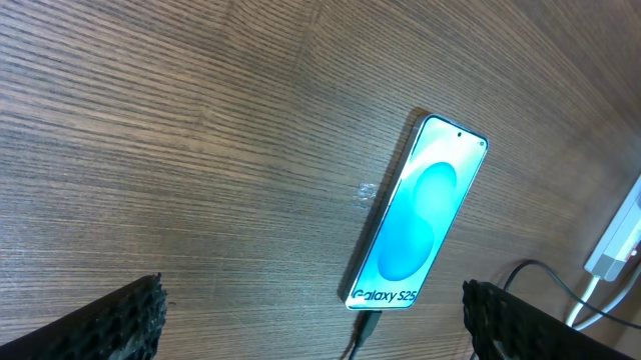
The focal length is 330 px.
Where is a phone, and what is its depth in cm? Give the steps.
Location: (446, 149)
Opposite edges: (369, 309), (457, 125)
Size in pixels = √((457 − 369)² + (309 − 125)²) = 204 px
True size ≈ 14.4 cm
Depth = focal length × true size ÷ size in pixels = 330 × 14.4 ÷ 204 = 23.3 cm
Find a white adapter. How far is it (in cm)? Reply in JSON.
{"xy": [615, 248], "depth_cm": 41.7}
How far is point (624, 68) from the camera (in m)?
0.302
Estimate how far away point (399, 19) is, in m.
0.177
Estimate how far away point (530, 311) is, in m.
0.076
